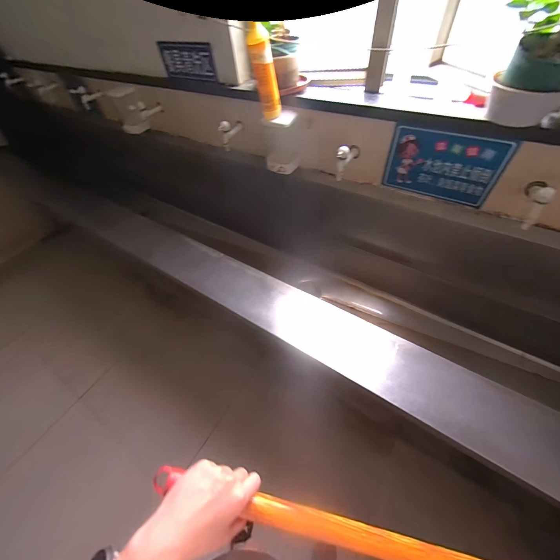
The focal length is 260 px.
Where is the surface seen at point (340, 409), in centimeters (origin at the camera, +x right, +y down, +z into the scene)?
(38.7, 82.8, 162.9)

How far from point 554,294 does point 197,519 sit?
1260mm

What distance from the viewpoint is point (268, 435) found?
1.677m

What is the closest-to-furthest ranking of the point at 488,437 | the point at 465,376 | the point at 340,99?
the point at 488,437 < the point at 465,376 < the point at 340,99

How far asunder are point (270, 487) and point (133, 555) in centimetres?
168.1

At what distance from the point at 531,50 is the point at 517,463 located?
0.923 m

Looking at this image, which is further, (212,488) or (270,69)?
(270,69)

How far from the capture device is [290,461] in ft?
5.330

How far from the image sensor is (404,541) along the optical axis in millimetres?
325

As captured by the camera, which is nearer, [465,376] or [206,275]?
[465,376]

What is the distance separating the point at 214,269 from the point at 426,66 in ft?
3.568

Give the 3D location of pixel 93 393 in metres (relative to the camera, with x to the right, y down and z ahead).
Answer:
(-1.125, 0.687, 1.540)

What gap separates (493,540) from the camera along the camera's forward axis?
1.098 metres

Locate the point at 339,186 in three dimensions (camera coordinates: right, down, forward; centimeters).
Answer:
(22.4, -35.1, 96.3)

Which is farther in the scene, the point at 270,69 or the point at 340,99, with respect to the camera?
the point at 340,99

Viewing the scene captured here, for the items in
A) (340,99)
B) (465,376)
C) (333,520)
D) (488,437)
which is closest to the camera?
(333,520)

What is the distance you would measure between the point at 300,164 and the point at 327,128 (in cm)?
15.7

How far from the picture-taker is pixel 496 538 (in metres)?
1.093

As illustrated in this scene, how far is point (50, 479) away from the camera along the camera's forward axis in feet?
4.588

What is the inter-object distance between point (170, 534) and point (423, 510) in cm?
162.2

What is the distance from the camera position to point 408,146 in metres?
0.773

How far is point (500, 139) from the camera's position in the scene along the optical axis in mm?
635

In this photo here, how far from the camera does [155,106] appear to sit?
1.273m
